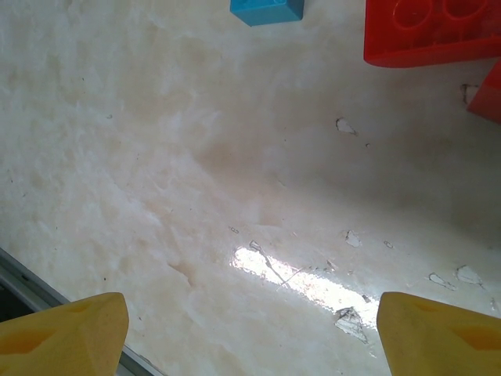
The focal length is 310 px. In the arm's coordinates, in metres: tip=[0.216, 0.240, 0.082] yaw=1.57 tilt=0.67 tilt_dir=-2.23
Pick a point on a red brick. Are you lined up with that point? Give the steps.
Red brick: pixel (430, 32)
Where the gripper would land, going straight down: (328, 253)
Gap right in the picture: about 0.043 m
Gap up in the picture: about 0.090 m
Picture right, in the arm's axes = (cos(yaw), sin(yaw)) = (cos(1.57), sin(1.57)) = (0.001, 1.000)
Picture up, in the arm's axes = (-sin(yaw), cos(yaw)) = (-1.000, 0.001)
Move = gap right * picture right + gap up * picture up = 0.043 * (0.001, 1.000) + 0.090 * (-1.000, 0.001) = (-0.090, 0.043) m
New position = tip + move = (0.216, 0.240) + (-0.090, 0.043) = (0.126, 0.283) m
Length of the move = sqrt((-0.090)^2 + 0.043^2) = 0.100 m
Lined up (within 0.02 m)? 0.100 >= 0.02, so no
